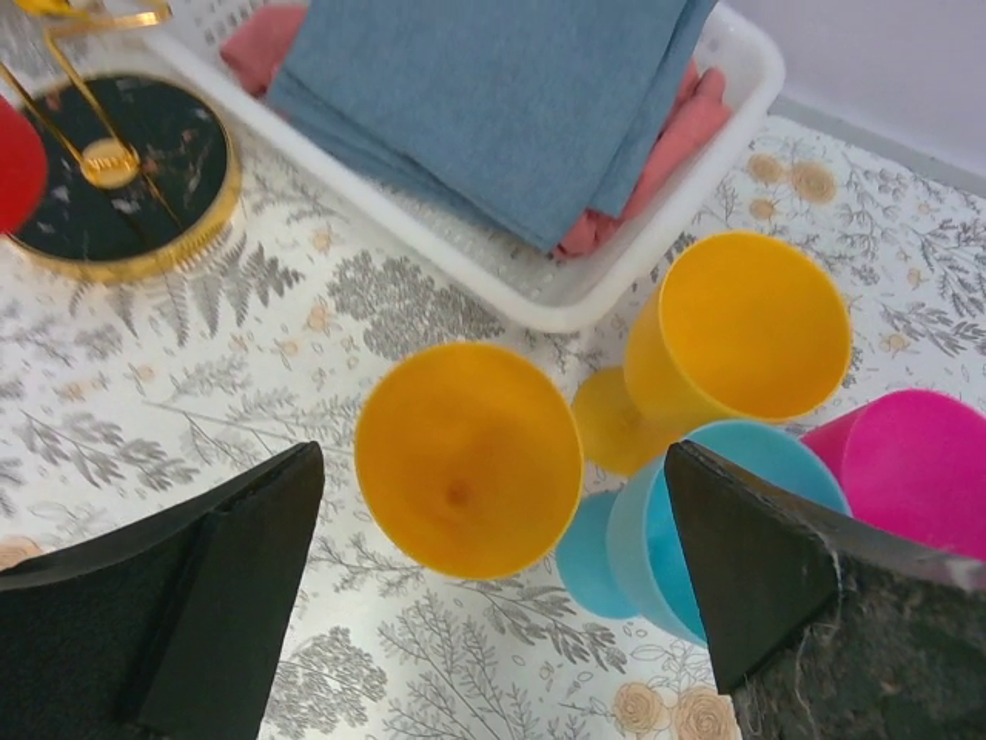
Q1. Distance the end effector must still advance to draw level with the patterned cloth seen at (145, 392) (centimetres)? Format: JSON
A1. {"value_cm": 14.7}

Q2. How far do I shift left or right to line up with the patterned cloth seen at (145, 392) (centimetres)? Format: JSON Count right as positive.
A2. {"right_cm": -21.8}

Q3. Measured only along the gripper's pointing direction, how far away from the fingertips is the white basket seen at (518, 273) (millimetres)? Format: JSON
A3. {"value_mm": 243}

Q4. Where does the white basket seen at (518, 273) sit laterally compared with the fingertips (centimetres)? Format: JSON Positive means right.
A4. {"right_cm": 1.4}

